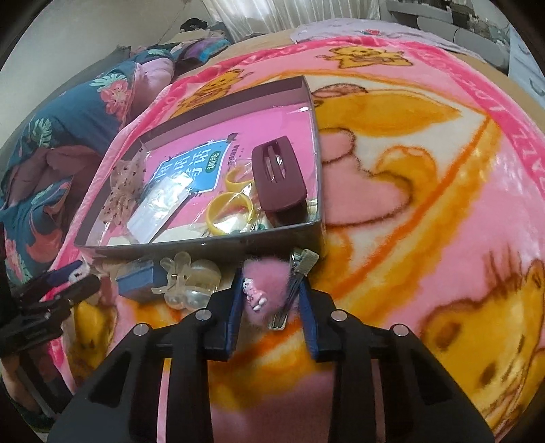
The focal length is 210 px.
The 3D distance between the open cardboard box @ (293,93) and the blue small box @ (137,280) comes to 27.0 centimeters.
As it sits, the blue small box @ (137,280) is 2.7 centimeters tall.
